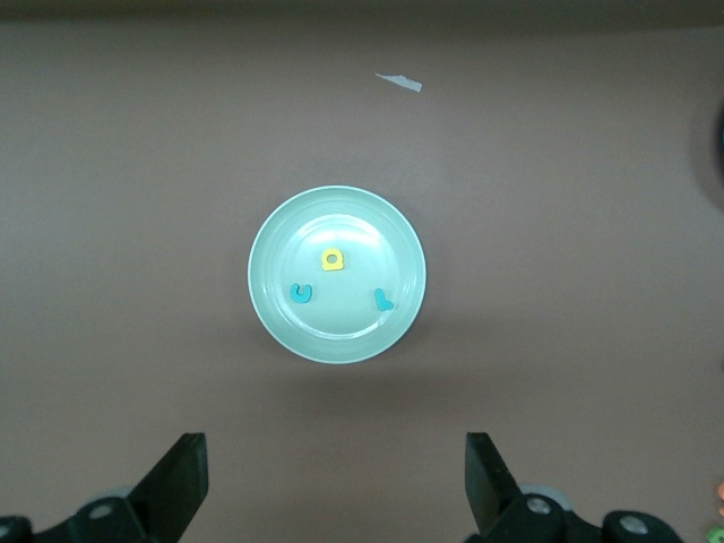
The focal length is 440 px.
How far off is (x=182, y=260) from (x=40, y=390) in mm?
238

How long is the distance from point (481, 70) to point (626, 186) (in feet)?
0.70

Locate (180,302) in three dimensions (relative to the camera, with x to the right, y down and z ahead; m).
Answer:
(-0.219, 0.031, 0.517)

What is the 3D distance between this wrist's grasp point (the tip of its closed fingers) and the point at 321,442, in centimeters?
38.5

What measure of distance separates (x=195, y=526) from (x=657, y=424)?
56.8 centimetres

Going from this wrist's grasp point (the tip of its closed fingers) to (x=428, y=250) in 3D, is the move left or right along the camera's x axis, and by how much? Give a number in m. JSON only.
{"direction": "right", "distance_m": 0.083}

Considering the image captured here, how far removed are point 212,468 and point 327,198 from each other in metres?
0.35

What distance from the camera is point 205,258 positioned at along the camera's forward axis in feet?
1.69

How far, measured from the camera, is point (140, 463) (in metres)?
0.53

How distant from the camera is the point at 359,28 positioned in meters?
0.50

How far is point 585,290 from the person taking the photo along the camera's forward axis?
50.6cm

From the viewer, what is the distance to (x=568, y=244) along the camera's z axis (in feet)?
1.65

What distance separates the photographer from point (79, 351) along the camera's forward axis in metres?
0.52

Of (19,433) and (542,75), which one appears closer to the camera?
(542,75)

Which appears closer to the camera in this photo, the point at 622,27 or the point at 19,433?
the point at 622,27

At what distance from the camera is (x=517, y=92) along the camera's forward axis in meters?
0.50

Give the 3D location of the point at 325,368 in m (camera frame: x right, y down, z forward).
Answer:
(-0.047, 0.108, 0.517)

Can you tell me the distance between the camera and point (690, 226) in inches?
19.68

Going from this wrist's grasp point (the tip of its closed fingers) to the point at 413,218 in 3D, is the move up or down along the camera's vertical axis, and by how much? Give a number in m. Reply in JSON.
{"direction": "up", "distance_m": 0.129}

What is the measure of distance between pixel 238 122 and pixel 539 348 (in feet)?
1.44

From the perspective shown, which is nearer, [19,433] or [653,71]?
[653,71]

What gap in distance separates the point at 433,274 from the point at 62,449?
49.6 cm

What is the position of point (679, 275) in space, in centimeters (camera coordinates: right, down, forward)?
(36.3, -0.1, 50.3)

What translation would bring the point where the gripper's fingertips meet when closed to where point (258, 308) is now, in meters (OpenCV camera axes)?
(-0.109, -0.027, 0.326)

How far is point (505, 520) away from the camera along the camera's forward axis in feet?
0.33
